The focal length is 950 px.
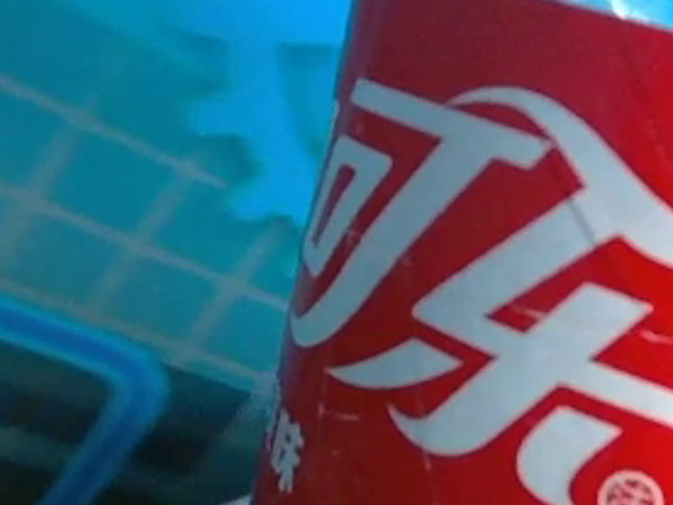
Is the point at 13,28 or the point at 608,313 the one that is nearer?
the point at 608,313

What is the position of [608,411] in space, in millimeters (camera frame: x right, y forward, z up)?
(15, 51, -9)

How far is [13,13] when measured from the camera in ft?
0.939

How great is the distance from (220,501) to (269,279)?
0.121 m

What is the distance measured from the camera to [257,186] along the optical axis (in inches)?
13.05

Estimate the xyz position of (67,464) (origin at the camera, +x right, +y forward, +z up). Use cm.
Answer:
(-10.4, 39.6, -8.3)

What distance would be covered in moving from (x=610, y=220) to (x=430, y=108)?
1.4 centimetres

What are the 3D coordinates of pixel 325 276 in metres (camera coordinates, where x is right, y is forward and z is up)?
(-0.001, 0.065, -0.002)

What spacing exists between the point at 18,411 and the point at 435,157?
1.140ft

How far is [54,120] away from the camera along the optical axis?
30.8 centimetres

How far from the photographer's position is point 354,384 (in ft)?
0.200

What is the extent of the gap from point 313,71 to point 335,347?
0.254 metres

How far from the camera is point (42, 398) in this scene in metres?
0.374

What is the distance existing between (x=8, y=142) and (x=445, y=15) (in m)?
0.275

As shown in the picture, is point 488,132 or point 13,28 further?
point 13,28

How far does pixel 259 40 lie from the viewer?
30.0 centimetres

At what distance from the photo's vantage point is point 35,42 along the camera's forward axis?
0.960 feet

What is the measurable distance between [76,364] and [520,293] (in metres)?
0.333

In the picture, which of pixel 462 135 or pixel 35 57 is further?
pixel 35 57

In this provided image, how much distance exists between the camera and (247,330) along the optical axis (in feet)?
1.210

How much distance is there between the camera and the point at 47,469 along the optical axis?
1.299ft
